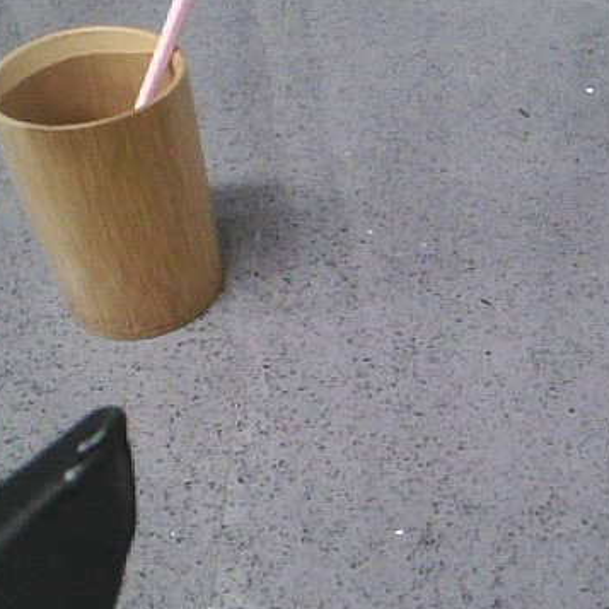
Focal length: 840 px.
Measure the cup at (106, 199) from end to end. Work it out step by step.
True size: about 14.5 cm
Opposite edges: (74, 30), (133, 338)
Apparent size = sqrt((133 - 74)^2 + (338 - 30)^2) = 314 px
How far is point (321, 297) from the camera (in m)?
0.433
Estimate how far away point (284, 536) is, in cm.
33.7
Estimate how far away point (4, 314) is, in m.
0.424
